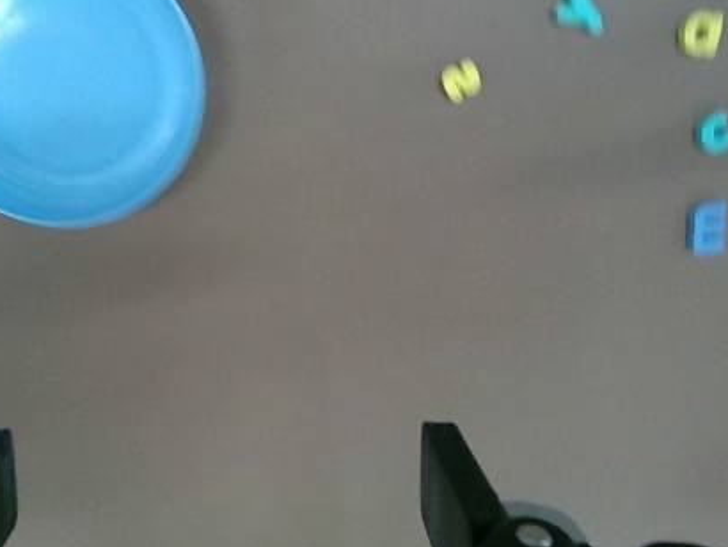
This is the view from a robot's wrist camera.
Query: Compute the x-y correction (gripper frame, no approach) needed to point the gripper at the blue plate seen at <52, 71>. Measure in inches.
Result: 5.3 inches left, then 4.2 inches up
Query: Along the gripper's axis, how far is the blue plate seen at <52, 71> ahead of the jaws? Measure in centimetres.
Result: 31.5 centimetres
